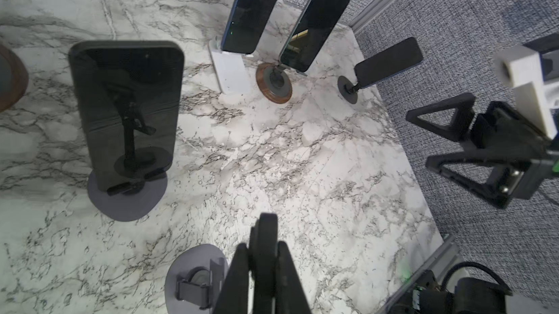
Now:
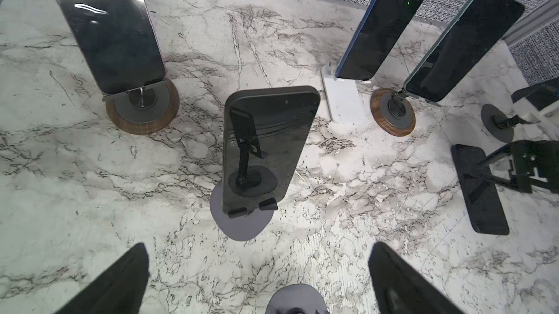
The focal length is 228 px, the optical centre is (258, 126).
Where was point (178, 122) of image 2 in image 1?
[29, 101]
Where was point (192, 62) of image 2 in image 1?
[43, 27]
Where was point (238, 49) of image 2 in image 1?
[111, 16]
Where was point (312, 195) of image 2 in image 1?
[207, 162]
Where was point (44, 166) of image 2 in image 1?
out of view
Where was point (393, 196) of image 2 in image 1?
[278, 153]
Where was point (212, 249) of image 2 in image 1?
[94, 237]
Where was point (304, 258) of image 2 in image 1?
[201, 221]
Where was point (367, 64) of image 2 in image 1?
[247, 38]
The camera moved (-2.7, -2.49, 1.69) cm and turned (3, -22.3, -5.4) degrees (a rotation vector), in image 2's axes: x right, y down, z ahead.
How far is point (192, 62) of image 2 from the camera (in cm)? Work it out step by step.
Same point in image 1: (43, 27)
Lens distortion: small, but non-square pixels can throw off triangulation
Estimated depth ≈ 36.9 cm
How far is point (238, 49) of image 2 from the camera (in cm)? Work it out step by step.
Same point in image 1: (111, 16)
Lens distortion: small, but non-square pixels can throw off triangulation
Estimated depth ≈ 40.1 cm
